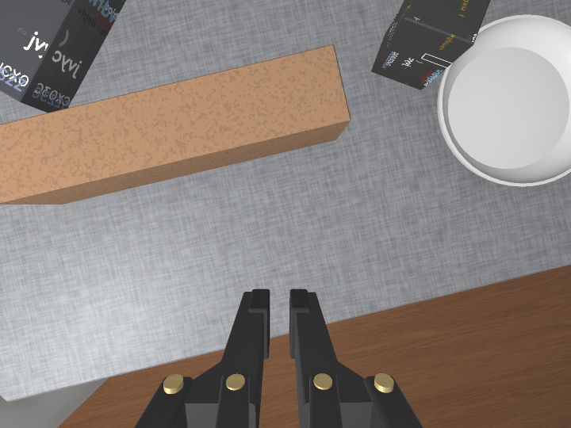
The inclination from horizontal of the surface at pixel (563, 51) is 45°.
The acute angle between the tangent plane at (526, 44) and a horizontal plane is 33°.
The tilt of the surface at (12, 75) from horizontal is 0°.
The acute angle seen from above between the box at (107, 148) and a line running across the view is 13°.
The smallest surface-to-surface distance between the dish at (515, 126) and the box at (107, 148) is 7 cm.
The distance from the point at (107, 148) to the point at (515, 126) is 29 cm.
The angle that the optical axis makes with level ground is 88°.
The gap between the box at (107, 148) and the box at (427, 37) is 4 cm.
